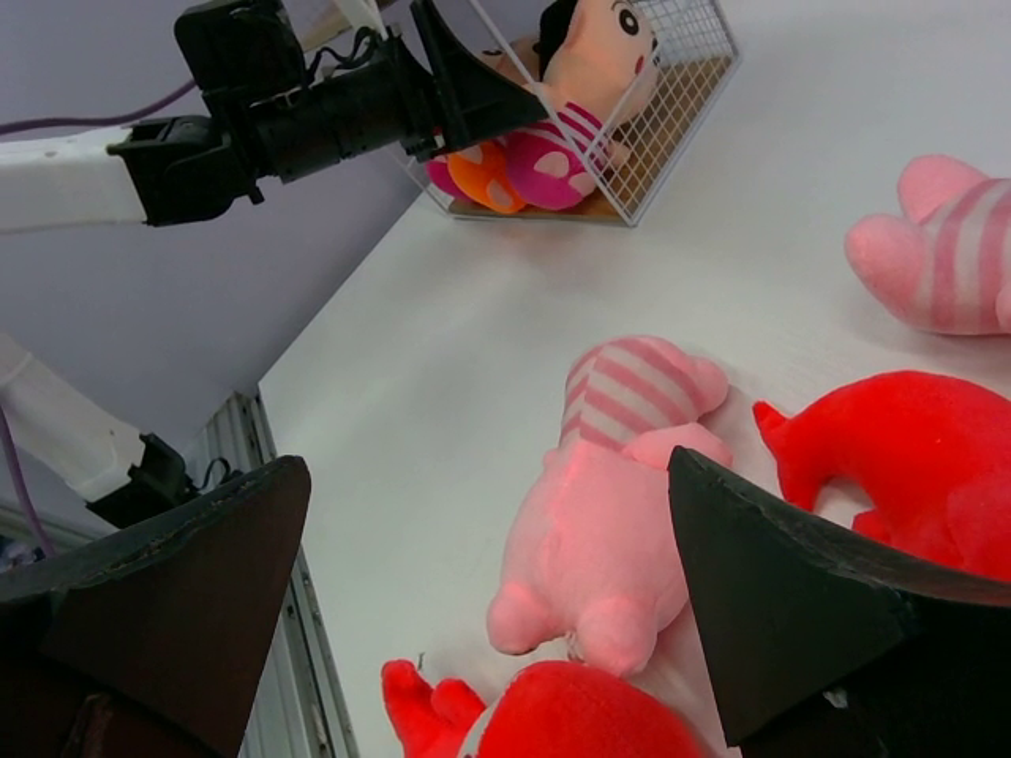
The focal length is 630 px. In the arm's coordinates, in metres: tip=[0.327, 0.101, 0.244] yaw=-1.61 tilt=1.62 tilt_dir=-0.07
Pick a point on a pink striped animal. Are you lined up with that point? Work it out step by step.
Pink striped animal: at (935, 264)
Where the gripper would land, going straight down: (781, 699)
Offset right in the picture ≈ 0.138 m
Offset up in the picture ≈ 0.142 m
Picture right, in the arm's axes = (cos(yaw), sin(yaw)) = (cos(-1.61), sin(-1.61)) = (-0.039, -0.999)
Picture up, in the arm's axes = (-sin(yaw), cos(yaw)) = (0.999, -0.039)
Move = offset right · picture right + offset up · picture up = 0.138 · (-0.039, -0.999) + 0.142 · (0.999, -0.039) = (0.136, -0.143) m
Target = tip + move = (0.327, 0.101) + (0.136, -0.143) = (0.463, -0.042) m
Length of the move = √(0.136² + (-0.143)²) = 0.197 m
Lined up (within 0.02 m)? 0.197 ≥ 0.02, so no
